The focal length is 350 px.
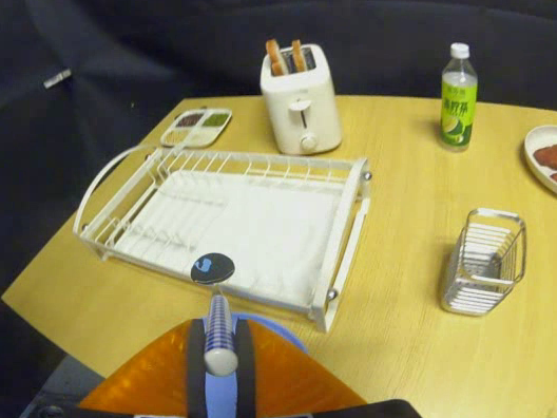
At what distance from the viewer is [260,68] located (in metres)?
0.811

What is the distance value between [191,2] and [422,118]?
618 mm

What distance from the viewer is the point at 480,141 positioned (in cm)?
56.4

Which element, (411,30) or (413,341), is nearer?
(413,341)

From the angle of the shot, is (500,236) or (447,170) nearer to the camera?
(500,236)

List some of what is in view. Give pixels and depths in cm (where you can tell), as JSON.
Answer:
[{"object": "toaster", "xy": [300, 100], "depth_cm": 53.1}, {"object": "wire basket", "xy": [482, 262]}, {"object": "dish rack", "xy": [226, 224], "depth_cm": 52.0}, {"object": "bottle", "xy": [458, 97], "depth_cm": 47.8}, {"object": "spoon", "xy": [217, 314]}, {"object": "table", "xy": [521, 356]}]

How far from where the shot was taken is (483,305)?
32.2 cm

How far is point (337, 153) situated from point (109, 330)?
1.659 feet

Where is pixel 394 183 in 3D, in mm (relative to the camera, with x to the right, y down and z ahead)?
(189, -45, 540)

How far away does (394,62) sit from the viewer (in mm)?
712

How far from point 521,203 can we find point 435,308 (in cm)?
25.7

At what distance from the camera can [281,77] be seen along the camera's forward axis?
0.540 metres

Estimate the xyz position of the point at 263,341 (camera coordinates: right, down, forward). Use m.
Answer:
(-0.004, 0.058, 0.123)

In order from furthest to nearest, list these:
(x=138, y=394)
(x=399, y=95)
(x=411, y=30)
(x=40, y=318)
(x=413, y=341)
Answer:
(x=399, y=95) > (x=411, y=30) > (x=40, y=318) > (x=413, y=341) > (x=138, y=394)

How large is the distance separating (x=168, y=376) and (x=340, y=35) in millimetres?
807

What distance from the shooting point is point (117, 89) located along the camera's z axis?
92.8 centimetres

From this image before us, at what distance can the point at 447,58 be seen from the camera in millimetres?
661

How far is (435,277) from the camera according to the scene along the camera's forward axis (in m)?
0.400
